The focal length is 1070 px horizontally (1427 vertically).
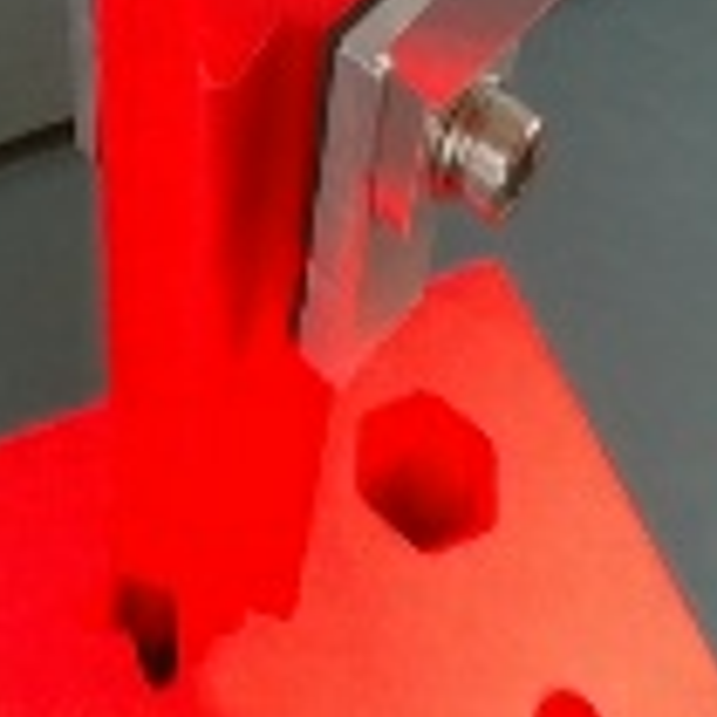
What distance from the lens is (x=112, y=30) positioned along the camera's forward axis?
0.125m

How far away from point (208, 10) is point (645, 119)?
12.67 inches

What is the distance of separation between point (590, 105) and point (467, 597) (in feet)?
0.684

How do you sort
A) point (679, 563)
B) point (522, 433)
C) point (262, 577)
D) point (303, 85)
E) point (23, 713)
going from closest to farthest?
point (303, 85) < point (262, 577) < point (23, 713) < point (522, 433) < point (679, 563)

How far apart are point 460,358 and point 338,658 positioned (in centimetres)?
7.4

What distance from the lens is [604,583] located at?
260 mm

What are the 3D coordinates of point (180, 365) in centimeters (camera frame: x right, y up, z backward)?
(-2.3, -0.1, -13.8)

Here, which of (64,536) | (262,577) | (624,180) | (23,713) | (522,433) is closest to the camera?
(262,577)

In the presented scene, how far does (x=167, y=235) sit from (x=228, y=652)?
0.120 m

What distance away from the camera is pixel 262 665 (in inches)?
9.25

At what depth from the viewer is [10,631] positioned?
0.748 ft

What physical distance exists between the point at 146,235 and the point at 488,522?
0.507 feet

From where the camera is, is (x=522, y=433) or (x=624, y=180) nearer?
(x=522, y=433)

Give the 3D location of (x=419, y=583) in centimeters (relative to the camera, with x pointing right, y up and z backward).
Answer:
(1.3, -3.9, -25.2)

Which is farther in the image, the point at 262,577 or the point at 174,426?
the point at 262,577

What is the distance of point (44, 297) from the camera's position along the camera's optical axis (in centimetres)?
33.6

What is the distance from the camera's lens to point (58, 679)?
0.225 meters

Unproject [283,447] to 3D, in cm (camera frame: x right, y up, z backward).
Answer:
(-1.1, -1.0, -15.7)

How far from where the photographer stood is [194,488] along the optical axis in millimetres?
149

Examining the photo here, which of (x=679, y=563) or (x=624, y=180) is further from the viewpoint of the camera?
(x=624, y=180)

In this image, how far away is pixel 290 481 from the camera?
0.165 metres

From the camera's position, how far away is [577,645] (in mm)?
251

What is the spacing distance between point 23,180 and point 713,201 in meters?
0.241
